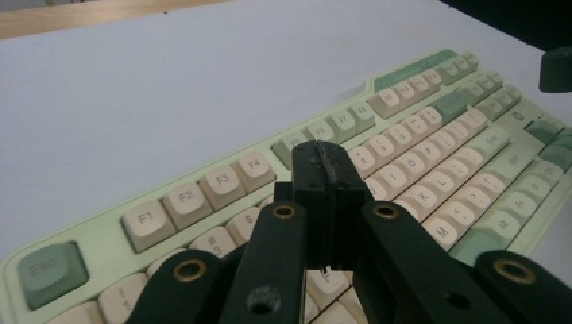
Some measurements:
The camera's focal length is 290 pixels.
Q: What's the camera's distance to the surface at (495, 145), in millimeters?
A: 196mm
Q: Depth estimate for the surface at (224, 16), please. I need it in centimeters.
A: 32.5cm
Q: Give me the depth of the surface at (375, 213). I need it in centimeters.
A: 7.5cm
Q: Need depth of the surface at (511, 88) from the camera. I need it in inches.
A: 9.6in
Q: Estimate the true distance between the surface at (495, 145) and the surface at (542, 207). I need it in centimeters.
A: 4.6cm
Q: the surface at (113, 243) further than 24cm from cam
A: No
